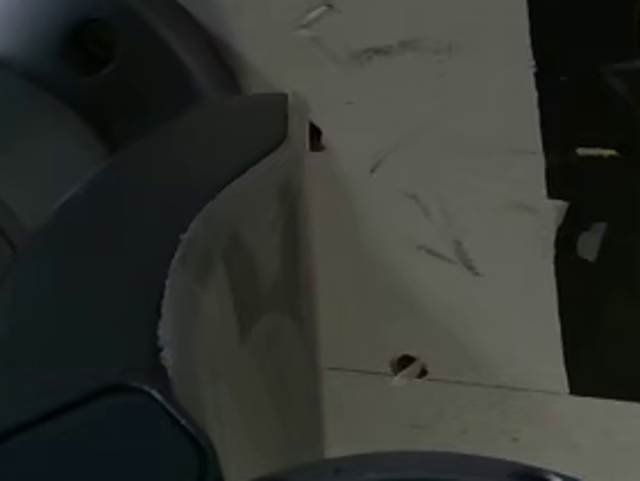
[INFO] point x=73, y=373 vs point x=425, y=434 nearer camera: point x=73, y=373
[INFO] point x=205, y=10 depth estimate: 19.2 cm
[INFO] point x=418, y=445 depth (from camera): 25.3 cm
